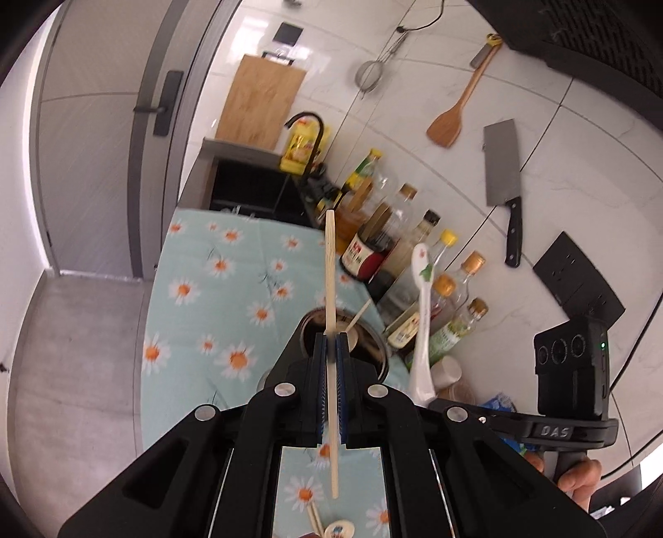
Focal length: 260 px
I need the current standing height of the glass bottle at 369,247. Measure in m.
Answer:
about 0.169 m
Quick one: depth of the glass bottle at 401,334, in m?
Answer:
about 0.453 m
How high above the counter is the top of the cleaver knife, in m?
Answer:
about 0.486 m
